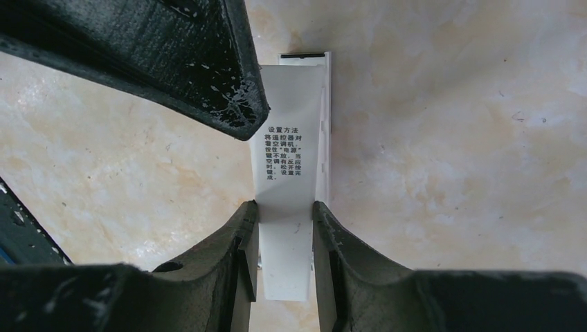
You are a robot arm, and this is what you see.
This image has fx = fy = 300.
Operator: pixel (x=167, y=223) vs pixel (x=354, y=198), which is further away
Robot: Pixel (x=167, y=223)
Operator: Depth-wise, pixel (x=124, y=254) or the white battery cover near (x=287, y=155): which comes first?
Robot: The white battery cover near (x=287, y=155)
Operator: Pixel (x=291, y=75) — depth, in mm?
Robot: 108mm
